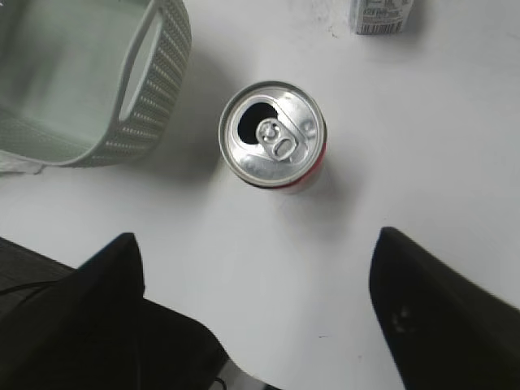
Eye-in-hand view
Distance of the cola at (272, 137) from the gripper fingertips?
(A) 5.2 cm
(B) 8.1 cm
(B) 8.1 cm
